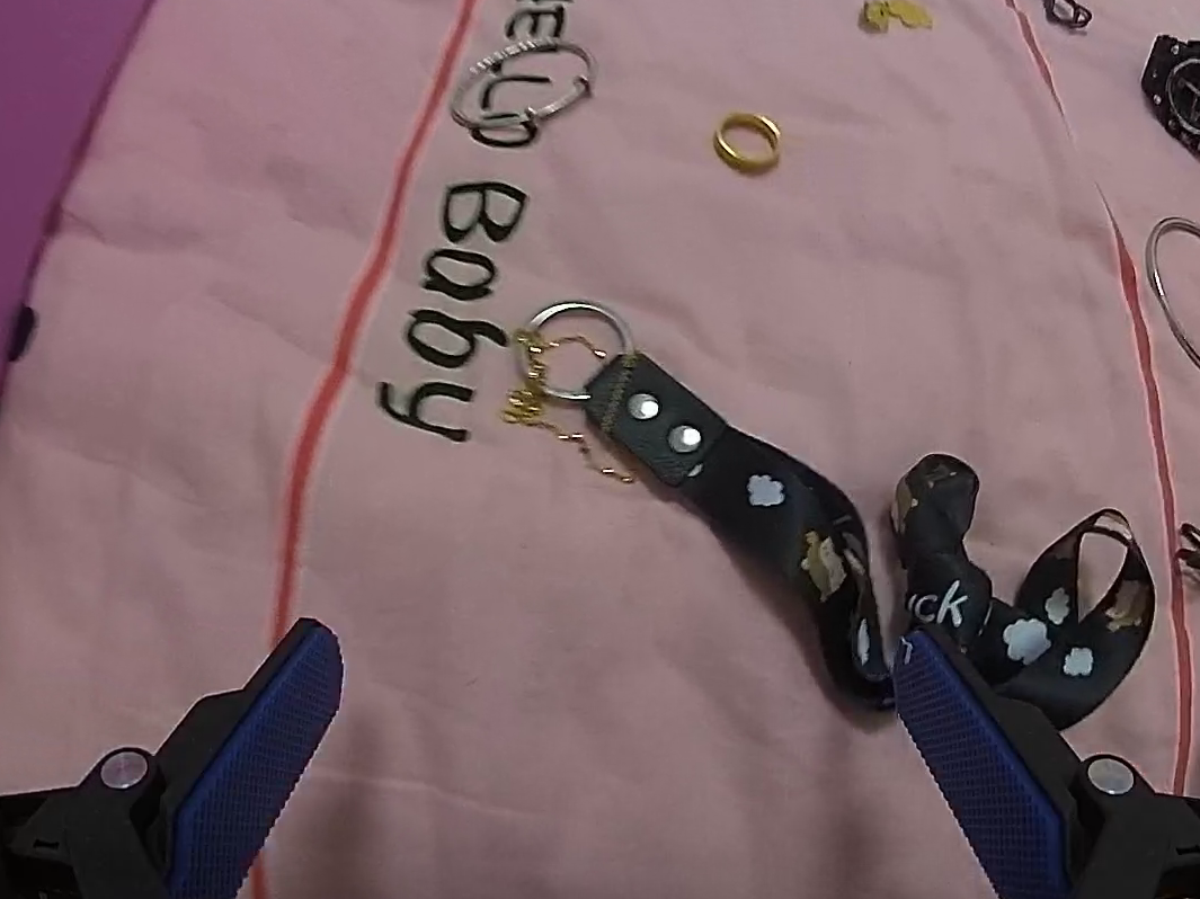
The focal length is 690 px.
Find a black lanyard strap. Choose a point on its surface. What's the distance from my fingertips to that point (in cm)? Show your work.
Where the fingertips would meet: at (619, 611), depth ≈ 13.1 cm
Black lanyard strap: at (798, 513), depth ≈ 14.8 cm
Ahead = object depth − fingertip depth = 14.8 − 13.1 = 1.7 cm
Right of the fingertips ≈ 3.9 cm
Down from the fingertips ≈ -1.7 cm
Straight-line distance = √(ahead² + right² + down²) = √(1.7² + 3.9² + (-1.7)²) = 4.6 cm
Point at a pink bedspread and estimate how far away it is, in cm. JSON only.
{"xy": [731, 861], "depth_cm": 13.1}
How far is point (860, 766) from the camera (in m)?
0.14
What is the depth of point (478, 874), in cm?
12.8
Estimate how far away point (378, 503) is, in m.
0.15
